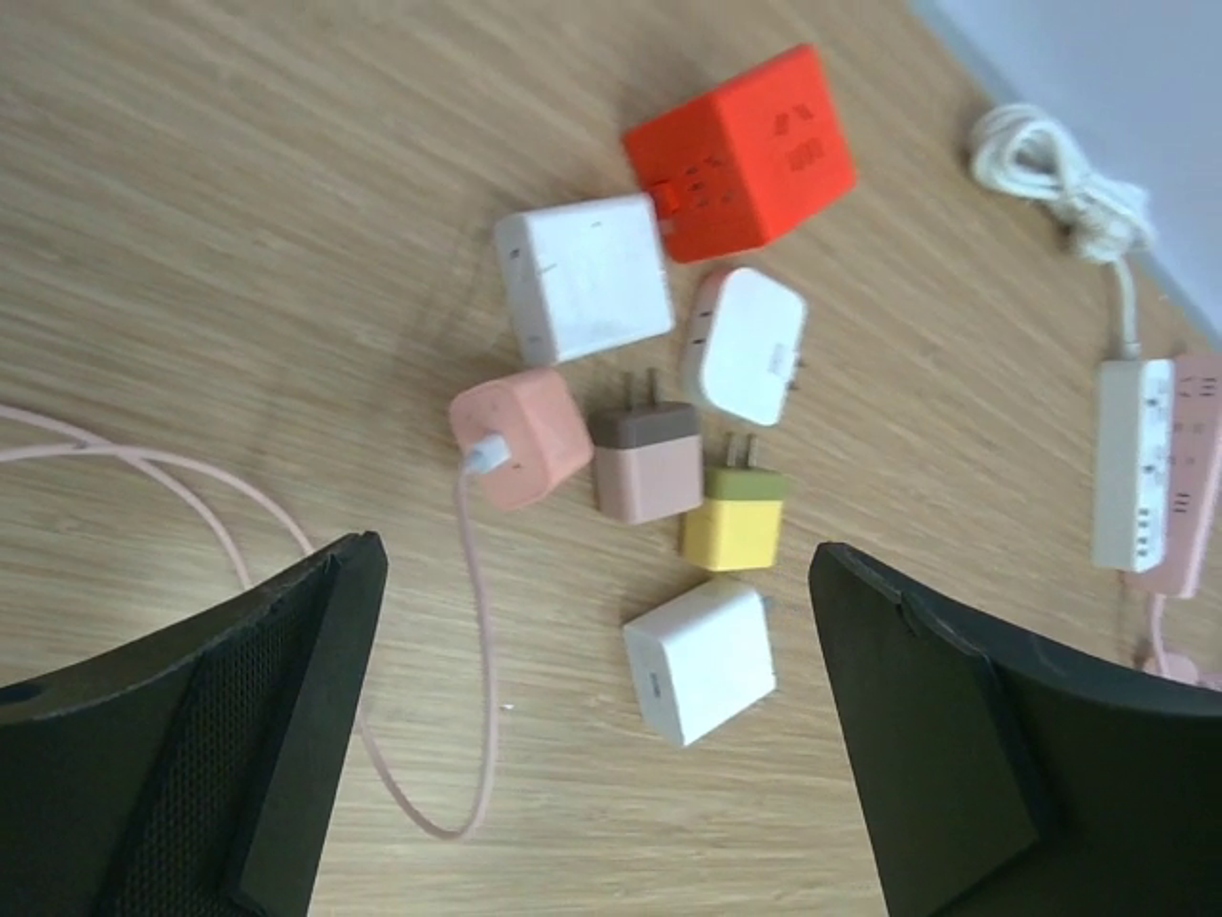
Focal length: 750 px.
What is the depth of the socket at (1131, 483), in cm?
55.2
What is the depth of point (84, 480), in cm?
21.8
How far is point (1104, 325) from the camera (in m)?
0.55
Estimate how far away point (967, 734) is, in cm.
8.7
